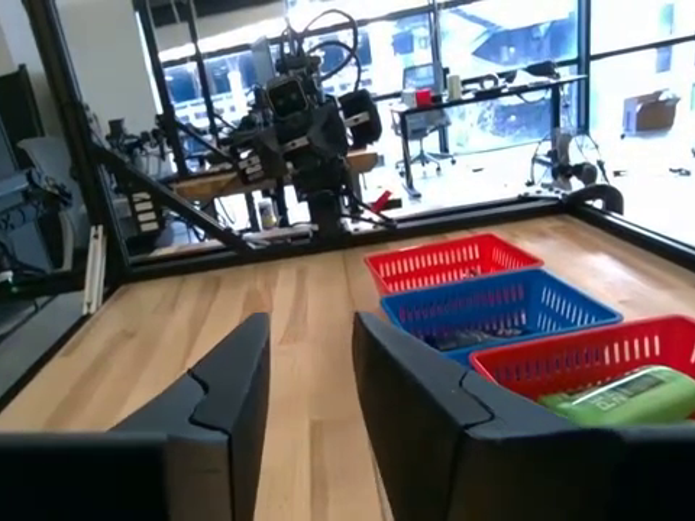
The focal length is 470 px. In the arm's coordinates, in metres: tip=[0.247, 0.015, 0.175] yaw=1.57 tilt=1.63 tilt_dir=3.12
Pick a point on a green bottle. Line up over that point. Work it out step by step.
Green bottle: at (656, 395)
Going straight down, the gripper lands: below the picture
Offset right in the picture ≈ 0.177 m
Offset up in the picture ≈ 0.131 m
Picture right, in the arm's axes = (cos(yaw), sin(yaw)) = (cos(1.57), sin(1.57)) = (0.001, 1.000)
Picture up, in the arm's axes = (-sin(yaw), cos(yaw)) = (-1.000, 0.001)
Move = offset right × picture right + offset up × picture up = 0.177 × (0.001, 1.000) + 0.131 × (-1.000, 0.001) = (-0.131, 0.177) m
Goal = tip + move = (0.247, 0.015) + (-0.131, 0.177) = (0.116, 0.192) m
Distance to move = √((-0.131)² + 0.177²) = 0.220 m
Lined up before the move (within 0.02 m)? 0.220 ≥ 0.02, so no
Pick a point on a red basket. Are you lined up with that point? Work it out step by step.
Red basket: at (556, 363)
Going straight down, the gripper lands: below the picture
Offset right in the picture ≈ 0.155 m
Offset up in the picture ≈ 0.193 m
Picture right, in the arm's axes = (cos(yaw), sin(yaw)) = (cos(1.57), sin(1.57)) = (0.001, 1.000)
Picture up, in the arm's axes = (-sin(yaw), cos(yaw)) = (-1.000, 0.001)
Move = offset right × picture right + offset up × picture up = 0.155 × (0.001, 1.000) + 0.193 × (-1.000, 0.001) = (-0.193, 0.155) m
Goal = tip + move = (0.247, 0.015) + (-0.193, 0.155) = (0.054, 0.170) m
Distance to move = √((-0.193)² + 0.155²) = 0.248 m
Lined up (within 0.02 m)? 0.248 ≥ 0.02, so no
